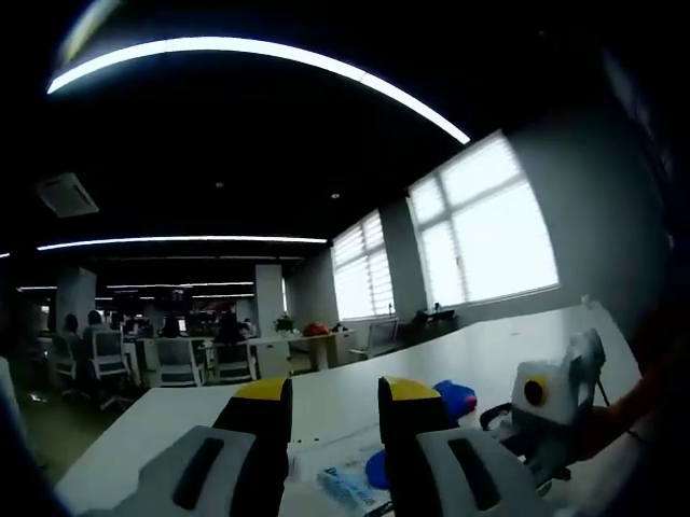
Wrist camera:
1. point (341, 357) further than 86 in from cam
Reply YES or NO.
YES.
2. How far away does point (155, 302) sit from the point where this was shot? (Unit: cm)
249.6
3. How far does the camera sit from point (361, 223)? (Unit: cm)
407.6
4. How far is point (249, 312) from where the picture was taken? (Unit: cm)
497.7
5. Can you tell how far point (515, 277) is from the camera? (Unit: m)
1.835
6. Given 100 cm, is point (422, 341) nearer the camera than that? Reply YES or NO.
NO.
